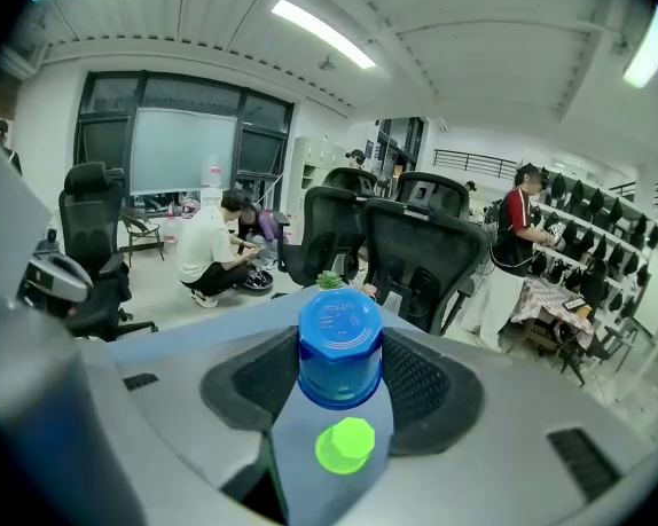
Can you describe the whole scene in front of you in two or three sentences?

I'm looking over a desk-like surface with a blue, cup-like object and a bright green piece between dark gripper fingers. Beyond it are several black mesh office chairs, two people crouching on the floor and a person standing on the right near shelves filled with dark items. The room has white walls, large dark-framed windows and bright ceiling lights.

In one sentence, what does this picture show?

It shows a wide-angle view of an indoor workspace with office chairs and several people, seen from behind a gripper with a blue object between its fingers.

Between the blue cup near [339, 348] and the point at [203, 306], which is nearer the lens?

blue cup near [339, 348]

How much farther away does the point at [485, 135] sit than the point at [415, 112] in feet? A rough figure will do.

4

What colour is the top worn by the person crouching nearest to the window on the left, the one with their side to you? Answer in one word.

White

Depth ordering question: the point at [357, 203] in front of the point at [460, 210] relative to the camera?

No.

